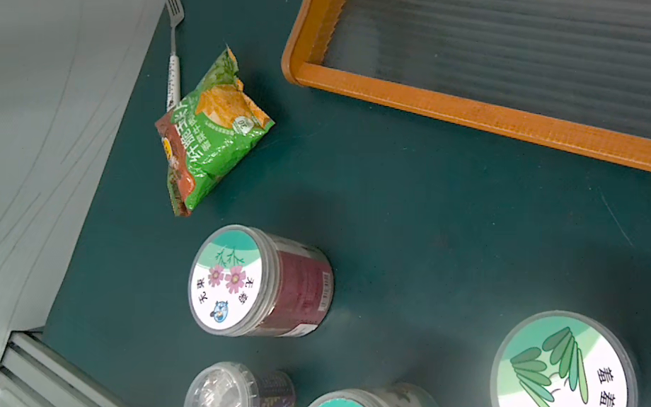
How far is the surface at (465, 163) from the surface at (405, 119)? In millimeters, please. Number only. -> 82
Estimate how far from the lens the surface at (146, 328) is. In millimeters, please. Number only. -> 609
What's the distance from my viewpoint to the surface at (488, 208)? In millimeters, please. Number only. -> 387
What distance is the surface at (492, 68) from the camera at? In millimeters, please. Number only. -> 413
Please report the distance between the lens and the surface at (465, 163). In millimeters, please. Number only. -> 411
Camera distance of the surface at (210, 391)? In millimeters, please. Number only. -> 436
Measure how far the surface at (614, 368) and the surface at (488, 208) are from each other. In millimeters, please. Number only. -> 180
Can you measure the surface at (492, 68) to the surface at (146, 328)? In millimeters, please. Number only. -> 464
